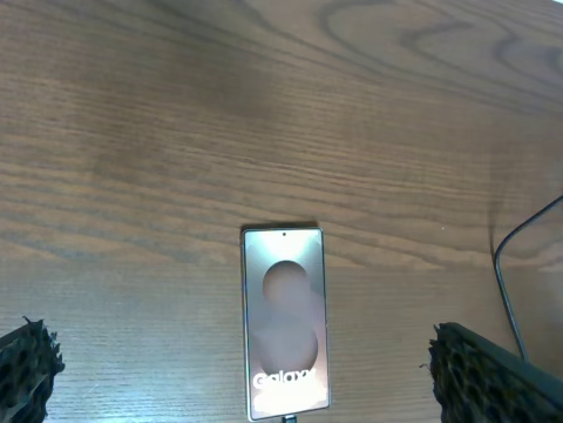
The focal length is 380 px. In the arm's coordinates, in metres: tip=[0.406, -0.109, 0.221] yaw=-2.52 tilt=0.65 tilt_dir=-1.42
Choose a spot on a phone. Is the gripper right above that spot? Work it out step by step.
Phone: at (282, 252)
Going straight down, the gripper lands at: (143, 283)
Gap right in the picture ≈ 0.116 m
Gap up in the picture ≈ 0.026 m
Picture right, in the arm's axes = (cos(yaw), sin(yaw)) = (cos(-2.52), sin(-2.52)) = (-0.813, -0.582)
Picture up, in the arm's axes = (-sin(yaw), cos(yaw)) = (0.582, -0.813)
Move = gap right × picture right + gap up × picture up = 0.116 × (-0.813, -0.582) + 0.026 × (0.582, -0.813) = (-0.079, -0.089) m
New position = tip + move = (0.406, -0.109) + (-0.079, -0.089) = (0.327, -0.198) m
Length of the move = √((-0.079)² + (-0.089)²) = 0.119 m
Lined up (within 0.02 m)? 0.119 ≥ 0.02, so no
